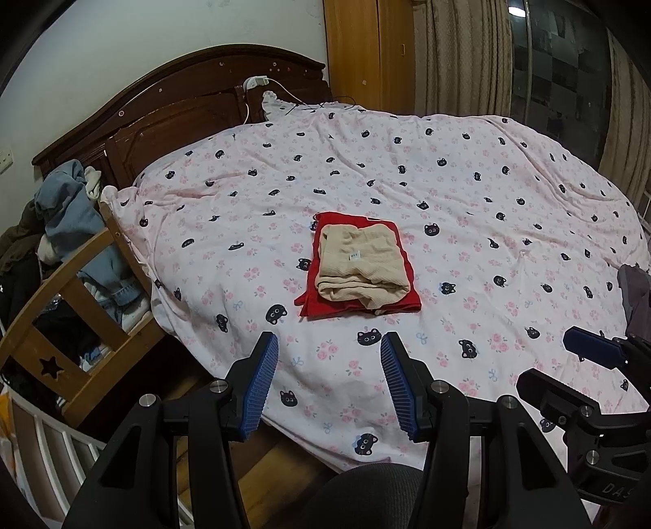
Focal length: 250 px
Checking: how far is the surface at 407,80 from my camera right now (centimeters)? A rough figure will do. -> roughly 146 cm
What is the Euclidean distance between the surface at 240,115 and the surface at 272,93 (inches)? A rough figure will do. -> roughly 9 in
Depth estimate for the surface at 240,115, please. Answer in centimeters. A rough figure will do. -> roughly 102 cm
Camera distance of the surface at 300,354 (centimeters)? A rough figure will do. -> roughly 32 cm
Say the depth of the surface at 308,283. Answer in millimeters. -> roughly 367 mm
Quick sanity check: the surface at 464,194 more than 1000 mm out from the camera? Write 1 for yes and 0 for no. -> 0
